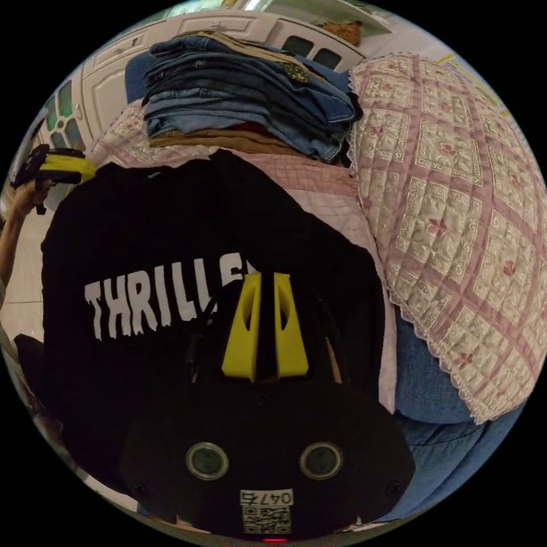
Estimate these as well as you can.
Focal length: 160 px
Question: Between point x=154, y=345 and point x=371, y=229, which is nearer the lens?
Answer: point x=154, y=345

Question: Is it the case that point x=342, y=189 lies farther from the camera than point x=139, y=220?
Answer: yes

Question: Which is closer: point x=183, y=174, point x=326, y=156?
Answer: point x=183, y=174

Question: What's the depth to point x=330, y=188 in metres? A rough figure will do. Number only.
Answer: 0.40

